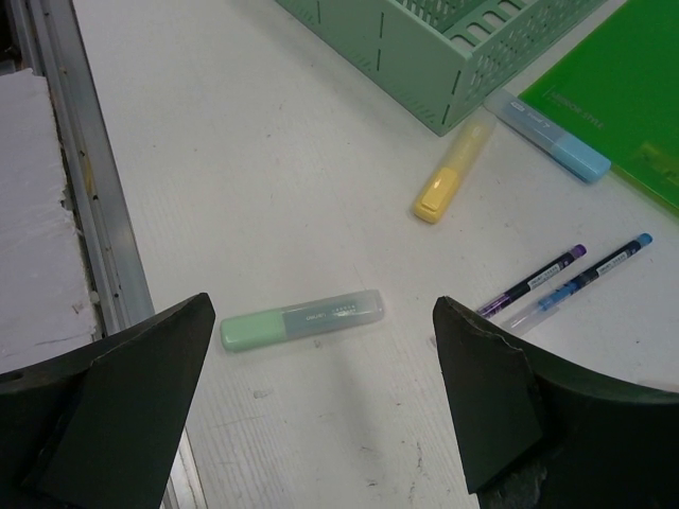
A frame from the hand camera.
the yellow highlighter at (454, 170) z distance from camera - 33.9 cm.
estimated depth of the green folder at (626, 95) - 37.3 cm.
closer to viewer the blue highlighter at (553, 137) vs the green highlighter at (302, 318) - The green highlighter.
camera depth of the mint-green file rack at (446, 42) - 29.1 cm.
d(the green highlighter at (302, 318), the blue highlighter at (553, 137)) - 25.8 cm.
